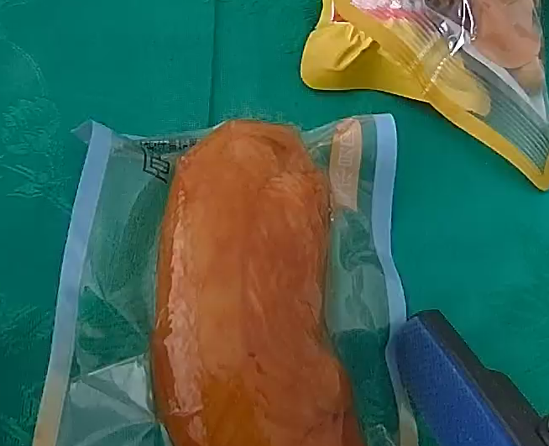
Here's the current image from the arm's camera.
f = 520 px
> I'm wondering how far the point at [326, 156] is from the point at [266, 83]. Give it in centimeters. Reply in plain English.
Close to 3.5 cm.
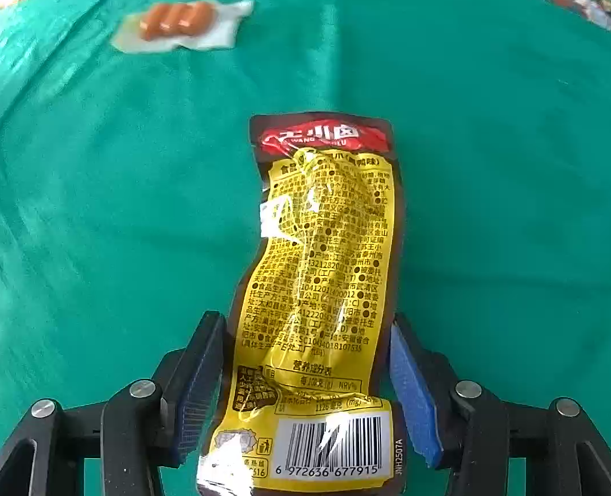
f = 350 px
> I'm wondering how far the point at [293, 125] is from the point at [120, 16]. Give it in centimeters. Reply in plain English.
Close to 22.8 cm.
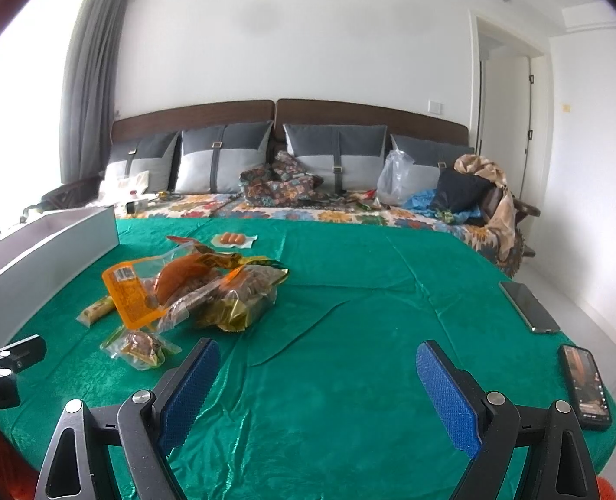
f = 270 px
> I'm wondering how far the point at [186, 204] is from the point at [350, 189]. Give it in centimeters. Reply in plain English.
Close to 84.8 cm.
